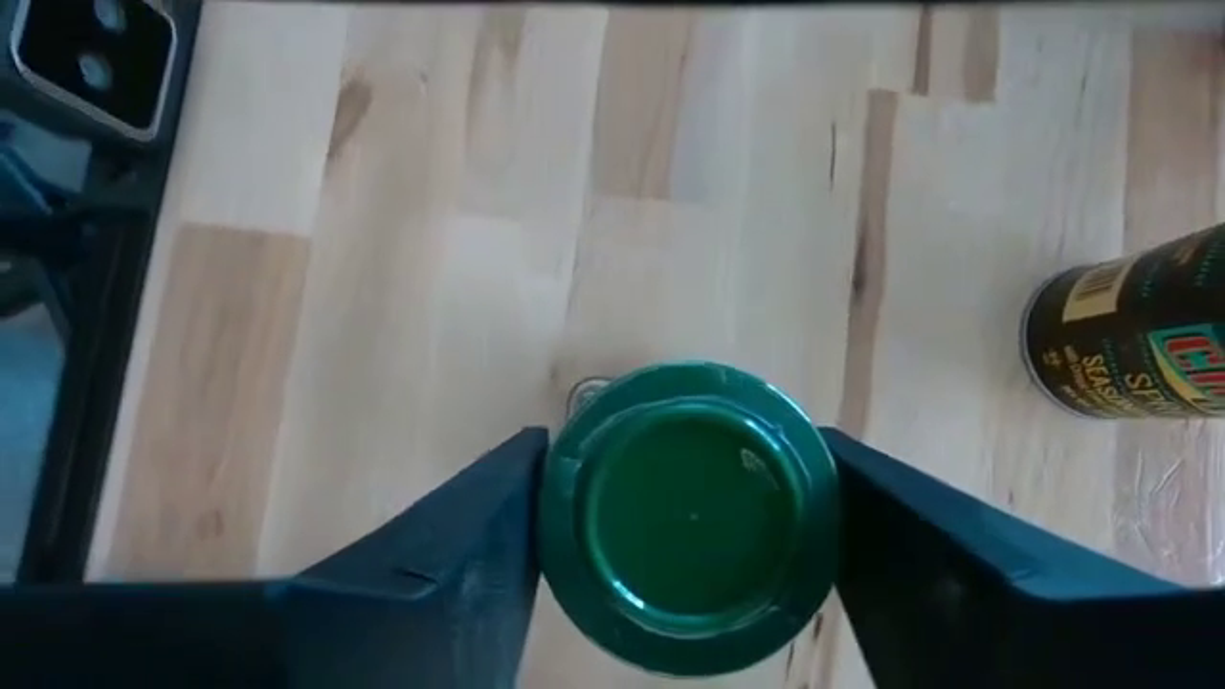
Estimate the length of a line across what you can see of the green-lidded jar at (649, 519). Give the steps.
True size ≈ 4.2 cm
Edge pixels: (538, 519), (839, 519)
Size in pixels = 839 - 538 = 301 px
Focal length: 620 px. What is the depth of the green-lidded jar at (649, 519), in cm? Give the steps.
Distance = focal length * true size / size in pixels = 620 * 4.2 / 301 = 8.7 cm
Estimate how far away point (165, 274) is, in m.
0.20
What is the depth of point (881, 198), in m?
0.20
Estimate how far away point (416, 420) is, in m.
0.20
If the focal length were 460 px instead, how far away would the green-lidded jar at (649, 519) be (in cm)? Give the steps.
Distance = focal length * true size / size in pixels = 460 * 4.2 / 301 = 6.4 cm
